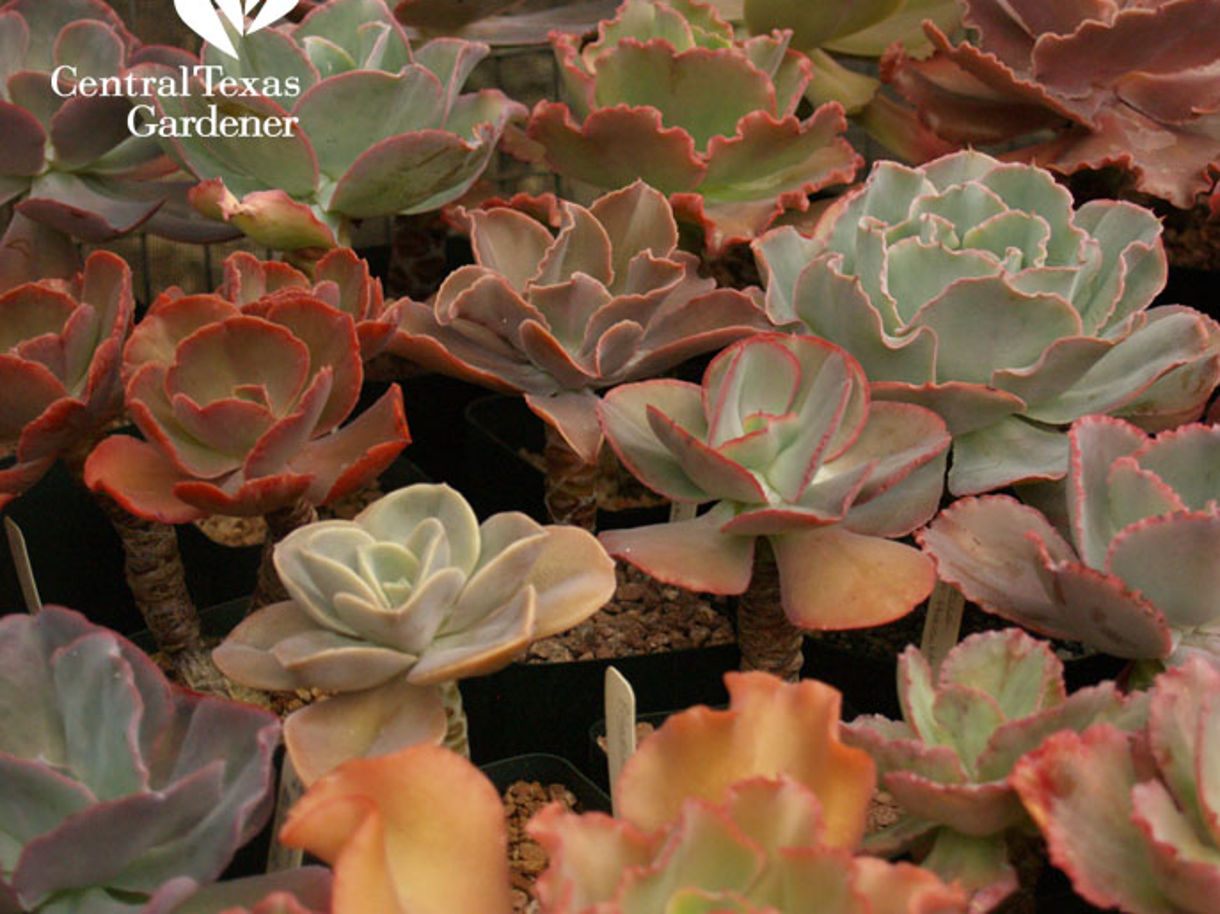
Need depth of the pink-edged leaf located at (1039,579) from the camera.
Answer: 33.0 in.
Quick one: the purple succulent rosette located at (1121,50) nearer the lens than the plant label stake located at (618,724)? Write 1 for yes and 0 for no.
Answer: 0
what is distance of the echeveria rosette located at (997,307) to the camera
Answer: 35.1 in.
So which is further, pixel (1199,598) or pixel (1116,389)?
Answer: Pixel (1116,389).
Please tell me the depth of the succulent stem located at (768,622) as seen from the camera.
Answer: 35.3 in.
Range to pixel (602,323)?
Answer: 36.2 in.
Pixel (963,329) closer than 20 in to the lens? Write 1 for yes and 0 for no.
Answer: 0
